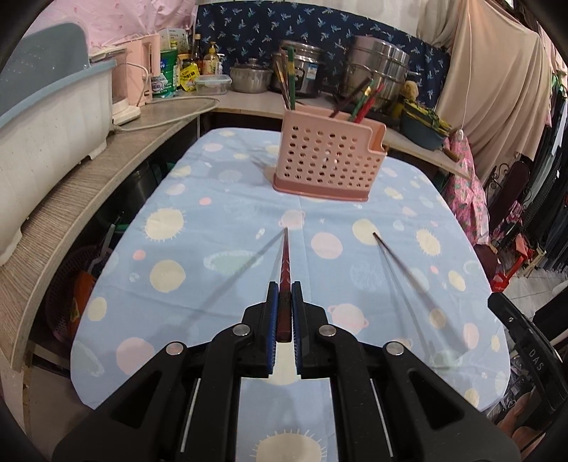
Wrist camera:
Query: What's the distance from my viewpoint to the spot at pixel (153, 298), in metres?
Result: 0.211 m.
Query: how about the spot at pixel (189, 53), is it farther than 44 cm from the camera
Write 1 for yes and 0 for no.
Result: 1
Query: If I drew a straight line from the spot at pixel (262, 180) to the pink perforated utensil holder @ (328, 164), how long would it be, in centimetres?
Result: 12.8 cm.
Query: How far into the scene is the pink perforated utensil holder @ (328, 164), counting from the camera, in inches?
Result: 13.5 in.
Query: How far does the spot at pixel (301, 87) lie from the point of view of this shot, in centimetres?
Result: 79.4 cm.
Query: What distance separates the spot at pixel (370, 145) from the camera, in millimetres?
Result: 372 mm.
